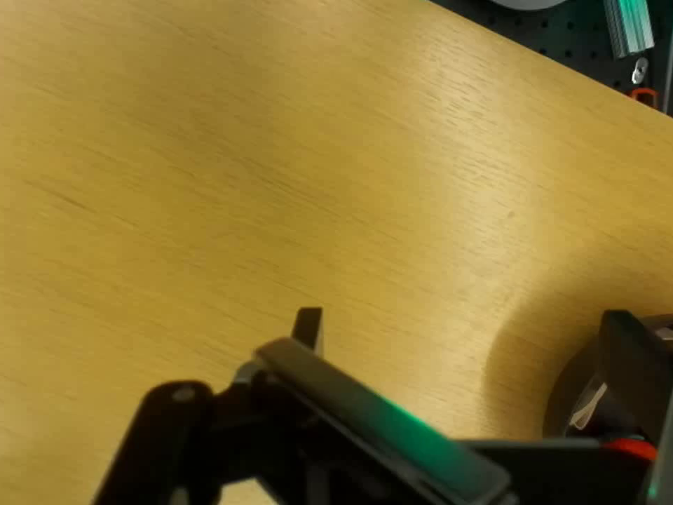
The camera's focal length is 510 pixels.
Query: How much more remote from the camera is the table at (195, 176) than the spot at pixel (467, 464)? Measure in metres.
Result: 0.25
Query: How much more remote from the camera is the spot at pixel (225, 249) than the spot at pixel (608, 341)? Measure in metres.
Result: 0.18
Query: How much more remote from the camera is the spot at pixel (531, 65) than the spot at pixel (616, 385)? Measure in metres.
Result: 0.18
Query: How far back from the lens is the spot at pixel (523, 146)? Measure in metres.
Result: 0.33
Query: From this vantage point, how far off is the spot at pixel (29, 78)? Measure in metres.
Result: 0.32
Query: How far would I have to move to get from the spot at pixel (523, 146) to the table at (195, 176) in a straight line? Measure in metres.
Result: 0.21
